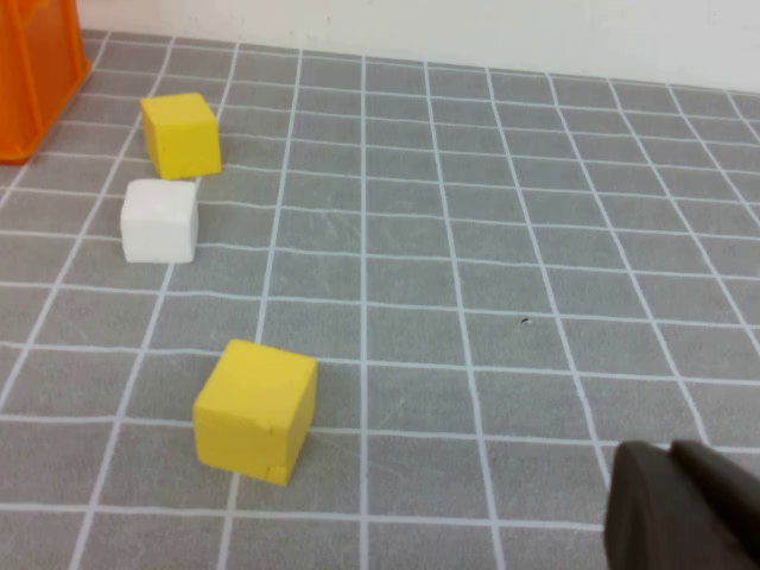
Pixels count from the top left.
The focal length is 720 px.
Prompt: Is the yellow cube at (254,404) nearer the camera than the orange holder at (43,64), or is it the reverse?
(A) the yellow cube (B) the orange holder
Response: A

